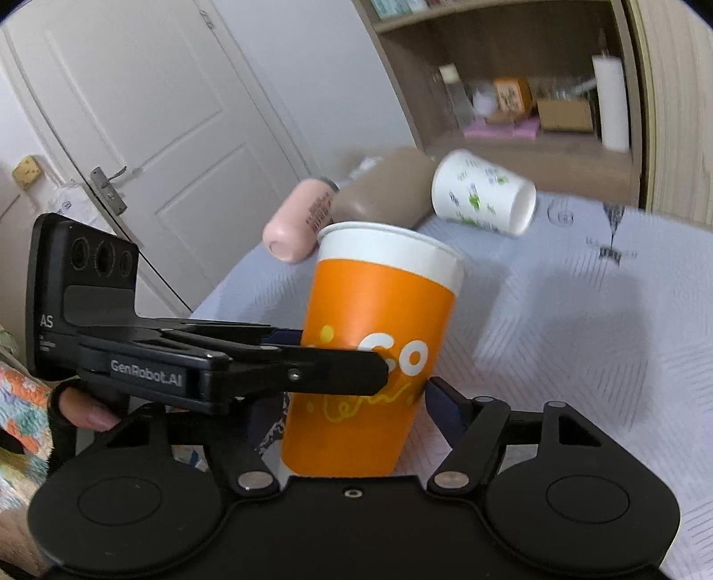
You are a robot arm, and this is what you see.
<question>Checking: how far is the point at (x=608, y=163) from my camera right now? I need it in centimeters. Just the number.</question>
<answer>40.6</answer>
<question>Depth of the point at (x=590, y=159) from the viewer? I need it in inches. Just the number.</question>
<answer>17.0</answer>
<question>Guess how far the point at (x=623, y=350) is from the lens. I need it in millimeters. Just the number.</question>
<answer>160</answer>
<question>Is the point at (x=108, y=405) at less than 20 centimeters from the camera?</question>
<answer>yes</answer>
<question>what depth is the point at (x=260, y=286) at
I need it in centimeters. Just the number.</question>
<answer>38.2</answer>
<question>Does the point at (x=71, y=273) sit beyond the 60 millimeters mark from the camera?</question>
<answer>yes</answer>
